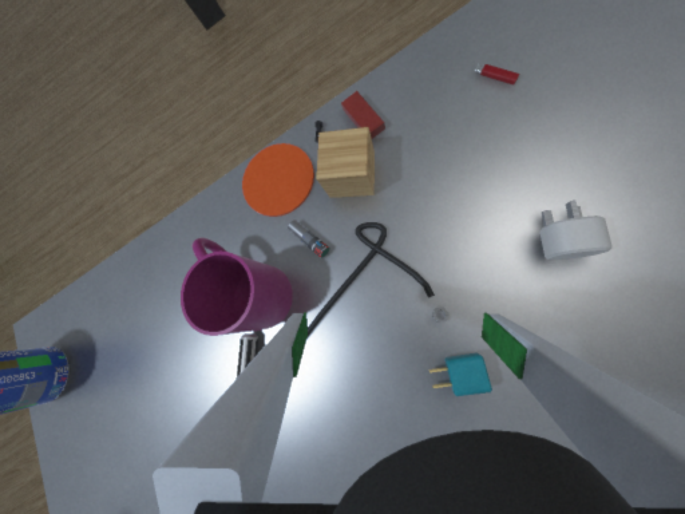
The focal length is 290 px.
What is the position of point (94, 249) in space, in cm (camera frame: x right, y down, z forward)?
(-136.5, -4.0, 158.8)

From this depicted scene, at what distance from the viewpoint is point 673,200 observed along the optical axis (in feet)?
0.793

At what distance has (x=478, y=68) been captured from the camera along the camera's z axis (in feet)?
0.978

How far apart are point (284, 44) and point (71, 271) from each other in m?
1.695

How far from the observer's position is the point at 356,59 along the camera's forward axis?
141.0 centimetres

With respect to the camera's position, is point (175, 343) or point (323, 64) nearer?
point (175, 343)

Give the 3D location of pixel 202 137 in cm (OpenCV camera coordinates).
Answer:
(-75.1, -64.3, 155.2)

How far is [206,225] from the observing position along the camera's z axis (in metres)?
0.349

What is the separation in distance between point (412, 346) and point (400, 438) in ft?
0.265

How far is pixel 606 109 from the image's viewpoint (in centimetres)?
26.7

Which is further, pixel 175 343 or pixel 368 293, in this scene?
pixel 175 343

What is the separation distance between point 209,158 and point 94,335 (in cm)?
136.5

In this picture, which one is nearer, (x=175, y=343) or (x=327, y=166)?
(x=327, y=166)

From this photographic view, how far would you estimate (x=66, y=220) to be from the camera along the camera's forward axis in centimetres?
168.2

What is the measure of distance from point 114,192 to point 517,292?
2.033 m

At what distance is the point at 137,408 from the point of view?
325mm

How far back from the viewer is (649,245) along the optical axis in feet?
0.787
